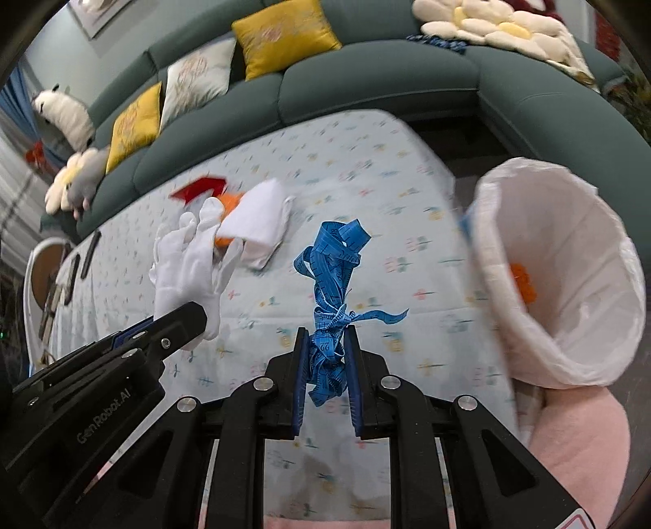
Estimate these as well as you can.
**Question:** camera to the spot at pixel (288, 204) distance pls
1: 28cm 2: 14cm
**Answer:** 1

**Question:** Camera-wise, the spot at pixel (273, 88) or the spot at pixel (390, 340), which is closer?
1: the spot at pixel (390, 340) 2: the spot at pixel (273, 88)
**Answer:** 1

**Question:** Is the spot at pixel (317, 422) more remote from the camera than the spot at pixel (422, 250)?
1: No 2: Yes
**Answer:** 1

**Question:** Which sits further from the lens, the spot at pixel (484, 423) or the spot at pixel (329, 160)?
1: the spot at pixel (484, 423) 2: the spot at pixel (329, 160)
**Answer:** 2

